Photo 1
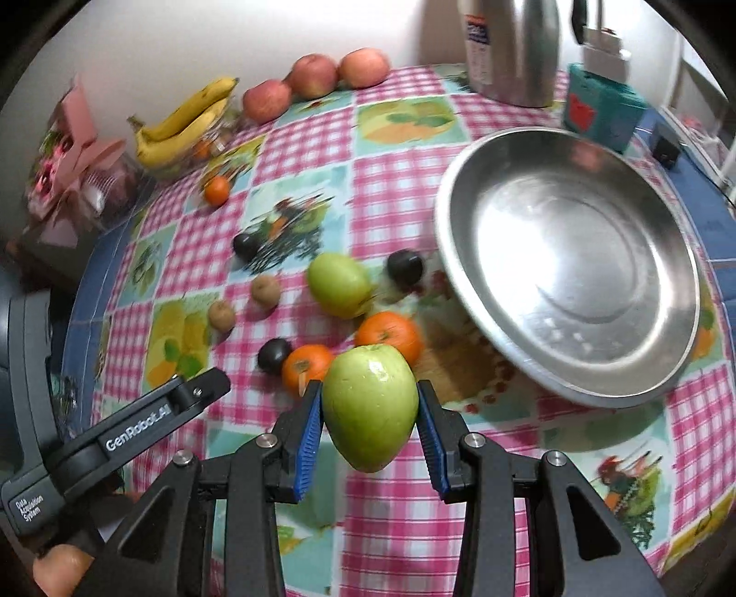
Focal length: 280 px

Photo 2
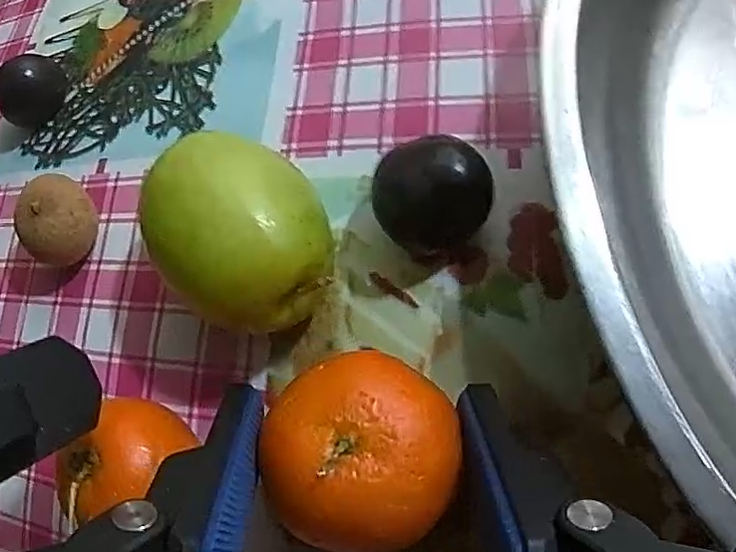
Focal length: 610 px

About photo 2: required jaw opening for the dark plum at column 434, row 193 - 1.0 inches
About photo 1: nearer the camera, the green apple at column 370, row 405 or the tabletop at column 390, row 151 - the green apple
